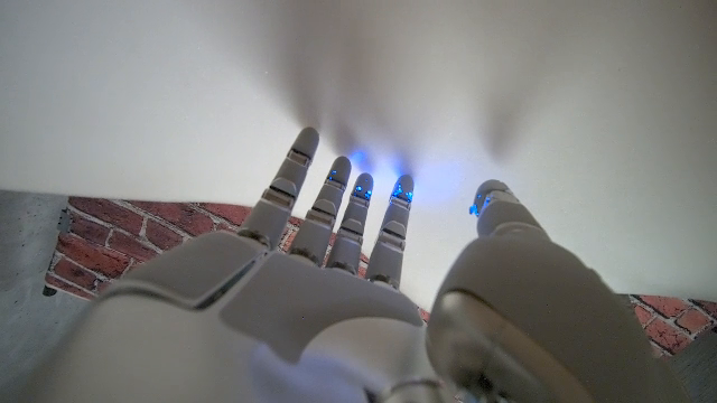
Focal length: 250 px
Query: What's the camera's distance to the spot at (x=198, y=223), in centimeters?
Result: Roughly 54.8cm.
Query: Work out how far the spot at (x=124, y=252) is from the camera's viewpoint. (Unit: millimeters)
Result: It's about 572mm away.
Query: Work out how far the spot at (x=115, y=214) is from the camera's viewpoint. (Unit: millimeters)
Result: Somewhere near 537mm.
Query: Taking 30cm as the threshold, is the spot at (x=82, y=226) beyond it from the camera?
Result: Yep.
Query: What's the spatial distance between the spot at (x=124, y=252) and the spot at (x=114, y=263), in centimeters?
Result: 4.3cm
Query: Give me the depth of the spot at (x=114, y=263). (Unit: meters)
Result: 0.582m, roughly.
